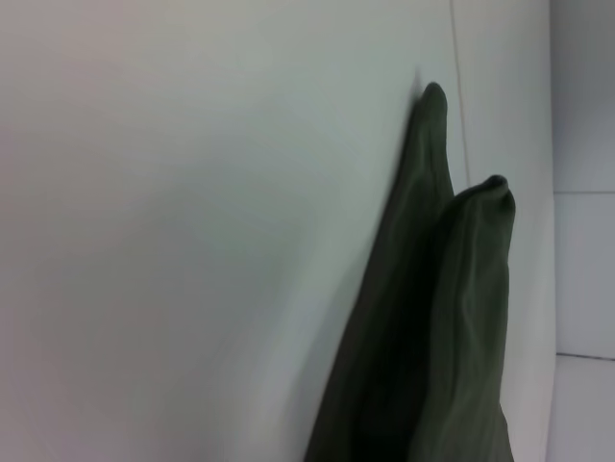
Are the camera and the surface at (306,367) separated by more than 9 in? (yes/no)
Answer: No.
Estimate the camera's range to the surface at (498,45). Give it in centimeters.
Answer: About 47.0 cm.
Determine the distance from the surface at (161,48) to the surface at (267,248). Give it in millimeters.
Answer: About 60 mm.
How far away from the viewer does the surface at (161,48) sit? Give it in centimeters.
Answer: About 11.7 cm.
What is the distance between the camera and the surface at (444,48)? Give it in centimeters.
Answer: About 32.3 cm.
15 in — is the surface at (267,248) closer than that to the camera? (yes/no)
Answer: Yes.
